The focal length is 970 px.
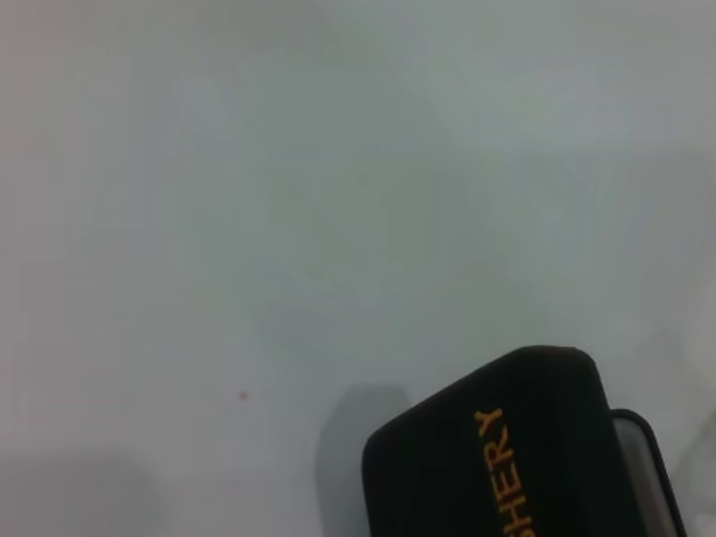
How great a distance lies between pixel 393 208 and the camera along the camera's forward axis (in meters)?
0.29

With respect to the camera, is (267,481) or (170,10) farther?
(170,10)

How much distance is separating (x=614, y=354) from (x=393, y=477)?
89 millimetres

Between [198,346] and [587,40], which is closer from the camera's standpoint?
[198,346]

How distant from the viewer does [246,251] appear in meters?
0.28

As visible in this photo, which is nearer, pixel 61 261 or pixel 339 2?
pixel 61 261

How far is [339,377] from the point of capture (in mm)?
264

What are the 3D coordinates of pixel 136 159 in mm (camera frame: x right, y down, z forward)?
(-65, -32, 285)

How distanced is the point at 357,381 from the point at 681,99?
15.0 cm

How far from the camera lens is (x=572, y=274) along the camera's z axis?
289 mm

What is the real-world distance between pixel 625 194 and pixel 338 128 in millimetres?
92

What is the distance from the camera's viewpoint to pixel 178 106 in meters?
0.29

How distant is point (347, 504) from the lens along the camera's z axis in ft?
0.82

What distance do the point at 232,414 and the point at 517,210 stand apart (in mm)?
106

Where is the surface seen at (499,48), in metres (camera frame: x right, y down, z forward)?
(0.047, -0.073, 0.321)

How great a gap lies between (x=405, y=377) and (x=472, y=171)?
0.07m

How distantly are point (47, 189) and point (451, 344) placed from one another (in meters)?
0.12

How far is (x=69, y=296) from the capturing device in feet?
0.87

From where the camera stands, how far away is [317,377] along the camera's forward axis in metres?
0.26

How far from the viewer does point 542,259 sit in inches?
11.39

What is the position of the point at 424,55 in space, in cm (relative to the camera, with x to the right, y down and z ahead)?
(2.2, -7.0, 31.6)
